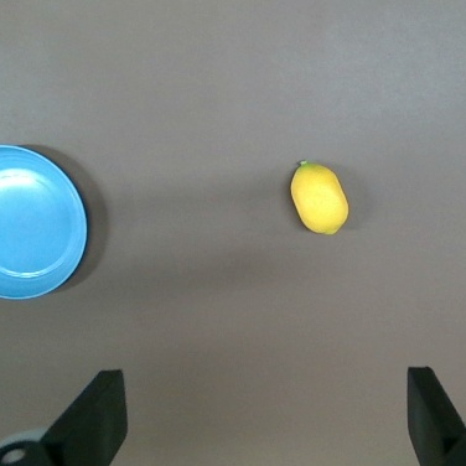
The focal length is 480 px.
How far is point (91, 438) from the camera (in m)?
0.124
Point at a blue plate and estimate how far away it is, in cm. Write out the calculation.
Position in the image: (8, 210)
Edges: (9, 146), (9, 298)
Span in pixels = 298 − 146 = 152 px
True span ≈ 19.7 cm
Depth = focal length × true span / span in pixels = 480 × 19.7 / 152 = 62.2 cm
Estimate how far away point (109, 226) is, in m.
0.621
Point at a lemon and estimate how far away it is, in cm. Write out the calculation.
Position in the image: (319, 198)
Edges: (303, 161), (334, 234)
Span in pixels = √((334 − 303)² + (234 − 161)²) = 79 px
True span ≈ 9.4 cm
Depth = focal length × true span / span in pixels = 480 × 9.4 / 79 = 57.1 cm
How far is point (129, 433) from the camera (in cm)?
66.7
